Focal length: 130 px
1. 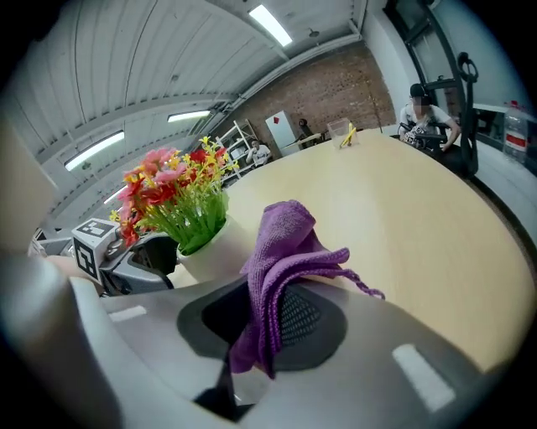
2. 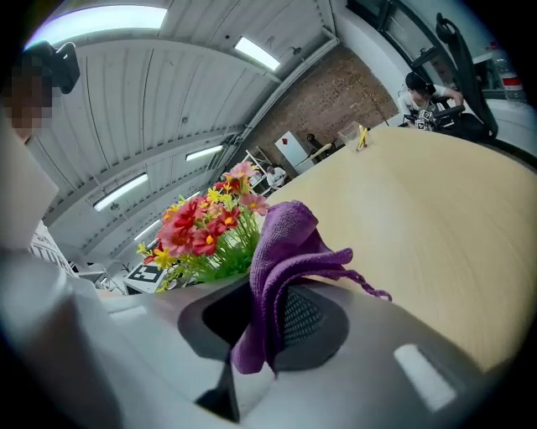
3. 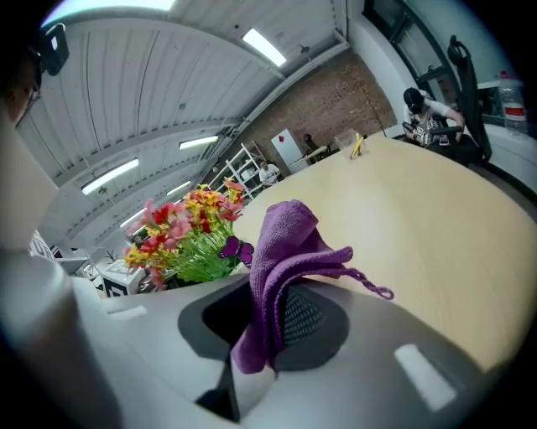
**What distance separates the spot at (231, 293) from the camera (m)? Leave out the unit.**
0.08

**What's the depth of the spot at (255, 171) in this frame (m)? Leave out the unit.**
4.20

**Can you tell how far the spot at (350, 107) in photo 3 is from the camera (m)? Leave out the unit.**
2.24

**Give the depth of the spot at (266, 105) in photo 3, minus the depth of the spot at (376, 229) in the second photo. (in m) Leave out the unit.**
2.92

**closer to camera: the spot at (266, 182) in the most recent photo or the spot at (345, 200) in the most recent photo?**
spot at (345, 200) in the most recent photo

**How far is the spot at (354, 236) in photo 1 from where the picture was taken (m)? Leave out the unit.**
0.14

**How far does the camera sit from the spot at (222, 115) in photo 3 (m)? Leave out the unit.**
3.01

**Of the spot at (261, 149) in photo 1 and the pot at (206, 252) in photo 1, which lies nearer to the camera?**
pot at (206, 252) in photo 1

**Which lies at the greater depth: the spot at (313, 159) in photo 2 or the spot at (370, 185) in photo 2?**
spot at (313, 159) in photo 2

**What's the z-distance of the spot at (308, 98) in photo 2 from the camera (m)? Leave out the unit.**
2.60

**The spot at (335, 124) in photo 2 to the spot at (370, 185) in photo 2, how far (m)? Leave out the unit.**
3.66

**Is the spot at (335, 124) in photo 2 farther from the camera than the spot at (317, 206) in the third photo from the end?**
Yes.

